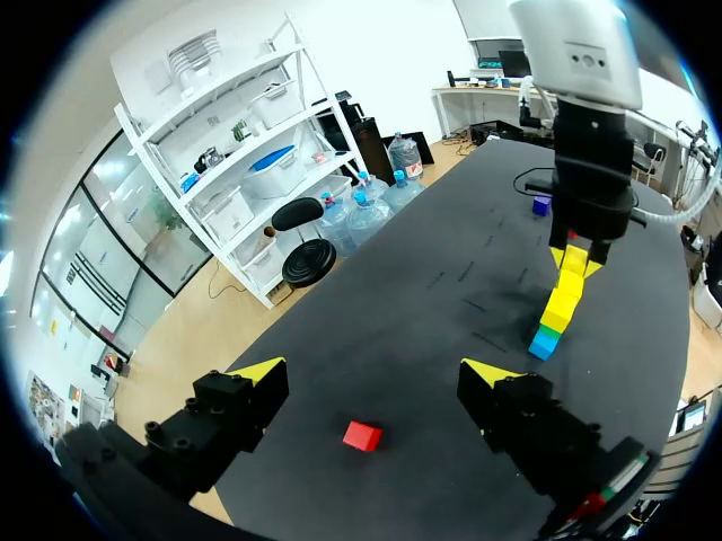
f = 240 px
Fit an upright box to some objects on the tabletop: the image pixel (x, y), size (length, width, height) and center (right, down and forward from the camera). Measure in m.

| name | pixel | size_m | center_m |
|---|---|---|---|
| red cube | [361, 436] | [0.033, 0.031, 0.030] | [0.002, 0.195, 0.229] |

